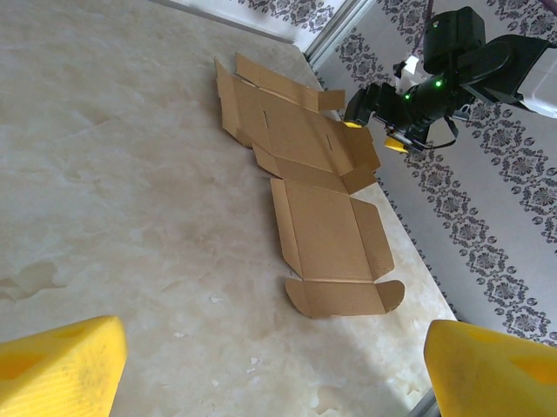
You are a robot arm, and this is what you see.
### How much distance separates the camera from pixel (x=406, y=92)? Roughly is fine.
Approximately 498 mm.

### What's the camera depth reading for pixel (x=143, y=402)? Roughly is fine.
Its depth is about 271 mm.

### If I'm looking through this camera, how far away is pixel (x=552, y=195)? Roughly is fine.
Estimated at 544 mm.

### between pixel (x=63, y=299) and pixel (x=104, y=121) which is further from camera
Pixel (x=104, y=121), I'd say.

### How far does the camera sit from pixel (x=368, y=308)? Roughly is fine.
About 478 mm.

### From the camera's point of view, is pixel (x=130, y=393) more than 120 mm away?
Yes.

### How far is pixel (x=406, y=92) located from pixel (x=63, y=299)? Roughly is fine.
I'd say 494 mm.

